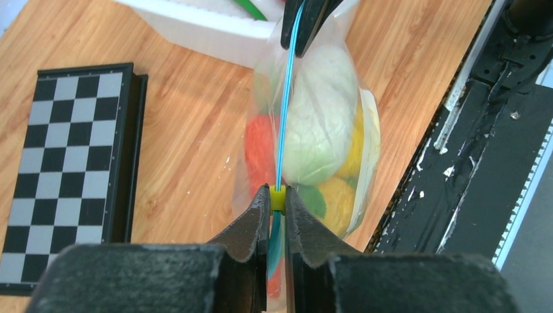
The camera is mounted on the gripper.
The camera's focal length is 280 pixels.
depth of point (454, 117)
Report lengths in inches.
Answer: 14.1 inches.
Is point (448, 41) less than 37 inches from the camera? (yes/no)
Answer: Yes.
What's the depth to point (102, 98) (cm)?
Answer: 39.6 centimetres.
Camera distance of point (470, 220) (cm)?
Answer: 32.8 centimetres.
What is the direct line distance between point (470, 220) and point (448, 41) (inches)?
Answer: 9.4 inches.
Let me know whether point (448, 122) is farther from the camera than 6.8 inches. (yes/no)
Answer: Yes.
